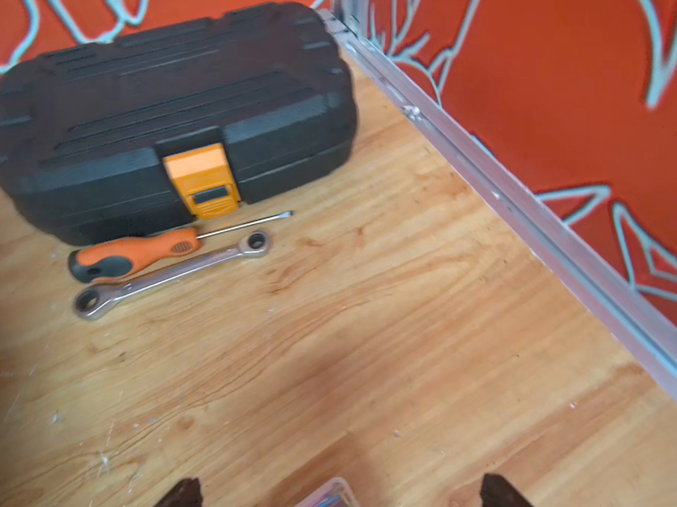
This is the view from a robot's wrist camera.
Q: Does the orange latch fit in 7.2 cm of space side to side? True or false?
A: True.
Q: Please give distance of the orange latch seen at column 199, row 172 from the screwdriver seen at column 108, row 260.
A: Roughly 8.3 cm.
